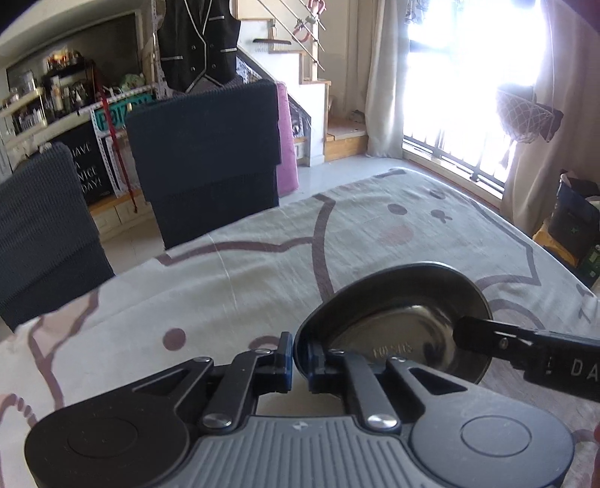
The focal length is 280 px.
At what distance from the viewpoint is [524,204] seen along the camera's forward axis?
1451 mm

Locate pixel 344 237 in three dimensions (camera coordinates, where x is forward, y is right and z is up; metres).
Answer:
(0.280, 0.045, 0.037)

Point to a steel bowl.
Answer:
[398, 327]

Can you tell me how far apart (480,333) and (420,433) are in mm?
117

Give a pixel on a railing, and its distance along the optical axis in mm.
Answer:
[461,157], 2012 mm

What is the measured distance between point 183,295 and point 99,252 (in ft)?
1.708

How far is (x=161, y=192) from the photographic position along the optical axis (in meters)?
0.637

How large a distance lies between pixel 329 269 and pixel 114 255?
1586mm

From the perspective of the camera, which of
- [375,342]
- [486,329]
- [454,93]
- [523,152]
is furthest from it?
[454,93]

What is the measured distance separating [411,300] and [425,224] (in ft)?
0.570

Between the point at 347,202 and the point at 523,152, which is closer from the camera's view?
the point at 347,202

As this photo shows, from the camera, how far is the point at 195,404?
71 mm

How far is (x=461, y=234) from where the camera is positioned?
288mm

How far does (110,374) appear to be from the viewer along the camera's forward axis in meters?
0.170

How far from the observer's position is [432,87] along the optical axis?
1.876m

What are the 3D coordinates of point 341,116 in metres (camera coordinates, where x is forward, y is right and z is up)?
(2.508, 0.434, 1.612)

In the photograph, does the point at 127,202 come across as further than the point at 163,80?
Yes

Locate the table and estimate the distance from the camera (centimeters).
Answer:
(263, 270), 24.7 centimeters

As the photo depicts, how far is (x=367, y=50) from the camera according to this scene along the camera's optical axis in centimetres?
190.1

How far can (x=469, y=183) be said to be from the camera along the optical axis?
1954mm
